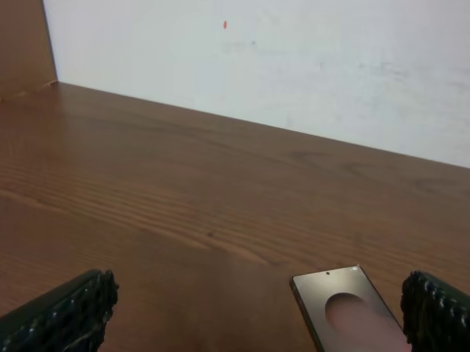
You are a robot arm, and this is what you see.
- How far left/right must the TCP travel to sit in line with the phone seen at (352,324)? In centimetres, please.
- 7.8 centimetres right
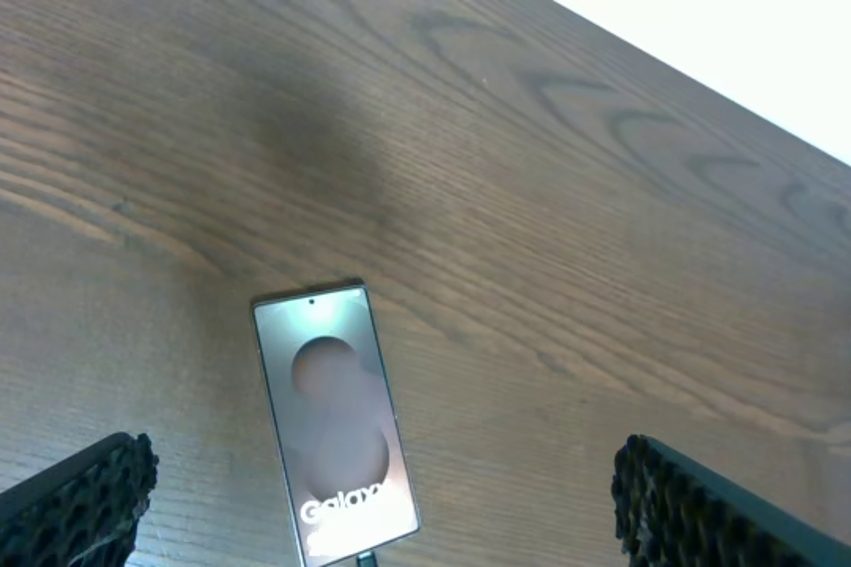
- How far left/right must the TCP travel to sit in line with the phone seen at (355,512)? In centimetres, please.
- 1.8 centimetres left
